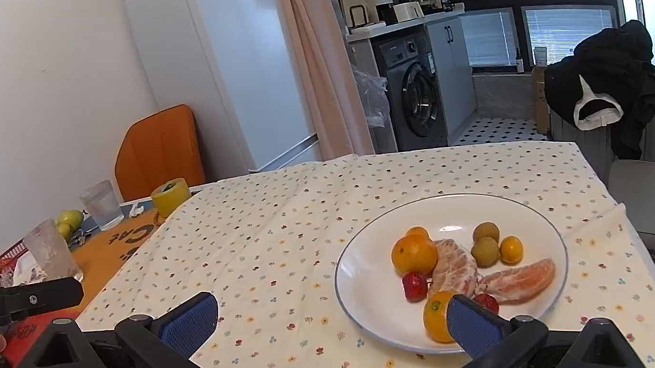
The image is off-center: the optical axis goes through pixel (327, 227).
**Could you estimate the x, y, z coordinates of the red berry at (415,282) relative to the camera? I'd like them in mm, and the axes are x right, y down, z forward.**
(73, 62, 301)

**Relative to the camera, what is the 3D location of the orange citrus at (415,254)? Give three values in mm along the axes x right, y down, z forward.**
(75, 38, 313)

